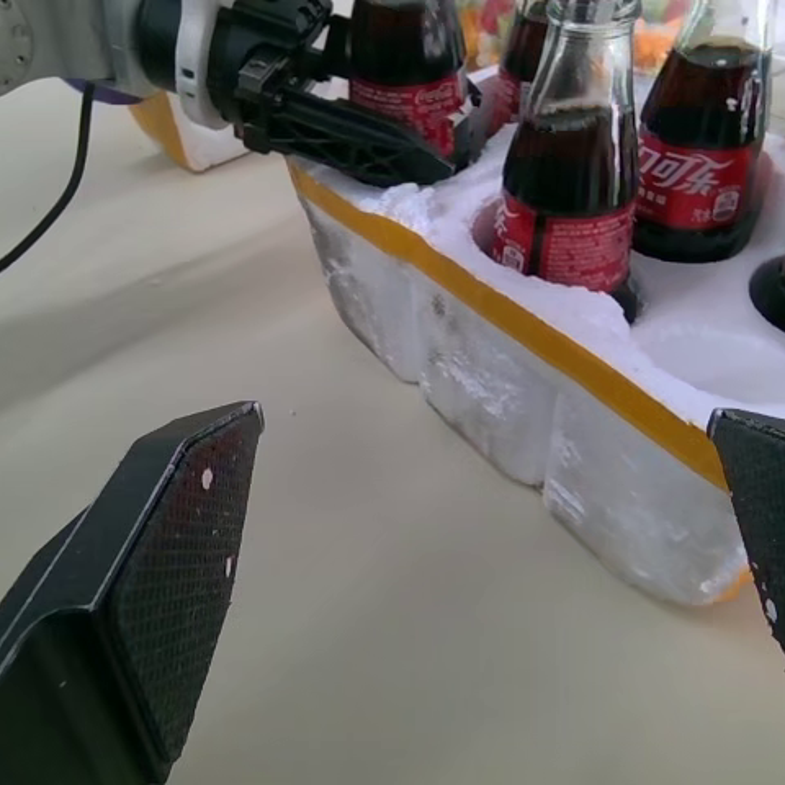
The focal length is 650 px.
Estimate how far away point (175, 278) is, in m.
0.403
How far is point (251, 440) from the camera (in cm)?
9.8
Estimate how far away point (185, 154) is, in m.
0.465
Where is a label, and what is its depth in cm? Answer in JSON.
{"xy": [690, 188], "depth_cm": 24.2}
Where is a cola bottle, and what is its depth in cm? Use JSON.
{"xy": [705, 113], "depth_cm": 22.8}
